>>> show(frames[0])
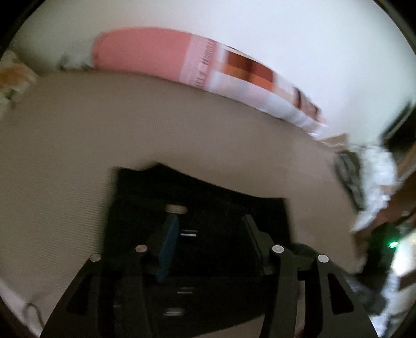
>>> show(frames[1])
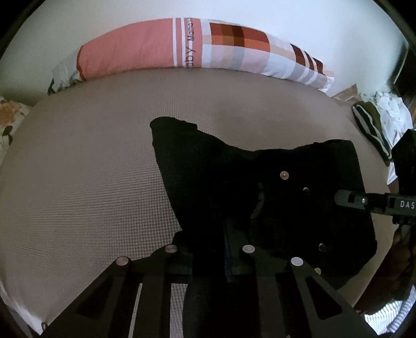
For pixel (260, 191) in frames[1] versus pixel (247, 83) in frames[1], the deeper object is pixel (247, 83) in frames[1].
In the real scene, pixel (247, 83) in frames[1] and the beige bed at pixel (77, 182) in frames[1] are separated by 16 inches, point to point.
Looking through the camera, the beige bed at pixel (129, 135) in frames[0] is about 10 inches away.
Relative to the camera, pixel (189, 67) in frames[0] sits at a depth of 14 inches.
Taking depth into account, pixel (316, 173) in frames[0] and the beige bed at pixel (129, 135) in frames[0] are 22 inches apart.
